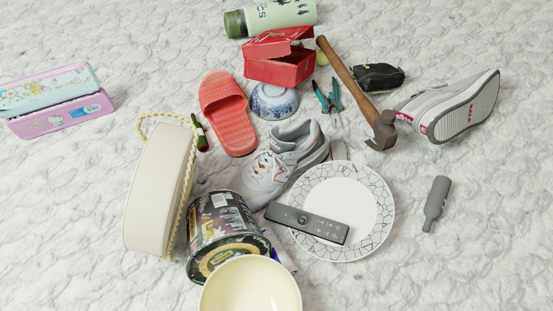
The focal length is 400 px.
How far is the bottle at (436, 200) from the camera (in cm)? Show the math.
Edges: (444, 175), (425, 232)
True size parallel to the image plane ~ 10.6 cm
Size in pixels = sqrt((444 - 425)**2 + (232 - 175)**2) = 60 px
Depth = focal length * true size / size in pixels = 400 * 10.6 / 60 = 70.7 cm
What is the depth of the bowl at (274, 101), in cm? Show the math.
Edges: (249, 101), (299, 101)
True size parallel to the image plane ~ 11.0 cm
Size in pixels = 299 - 249 = 50 px
Depth = focal length * true size / size in pixels = 400 * 11.0 / 50 = 88.0 cm
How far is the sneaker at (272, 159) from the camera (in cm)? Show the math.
Edges: (229, 189), (316, 120)
True size parallel to the image plane ~ 20.4 cm
Size in pixels = sqrt((316 - 229)**2 + (189 - 120)**2) = 111 px
Depth = focal length * true size / size in pixels = 400 * 20.4 / 111 = 73.5 cm
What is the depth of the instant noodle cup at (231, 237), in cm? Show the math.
Edges: (203, 194), (203, 285)
True size parallel to the image plane ~ 14.9 cm
Size in pixels = 285 - 194 = 91 px
Depth = focal length * true size / size in pixels = 400 * 14.9 / 91 = 65.5 cm
